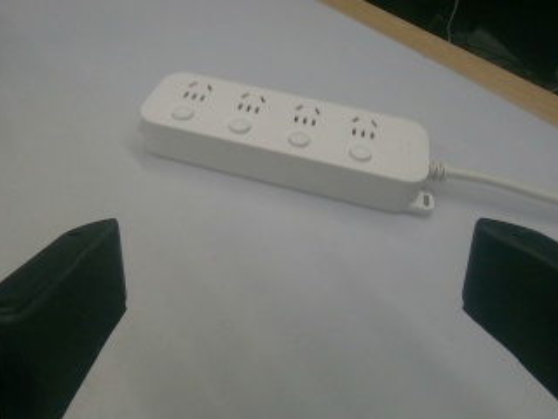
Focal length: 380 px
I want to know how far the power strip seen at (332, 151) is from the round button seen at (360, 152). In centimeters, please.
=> approximately 1.8 cm
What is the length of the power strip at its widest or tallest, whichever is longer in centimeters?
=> approximately 19.9 cm
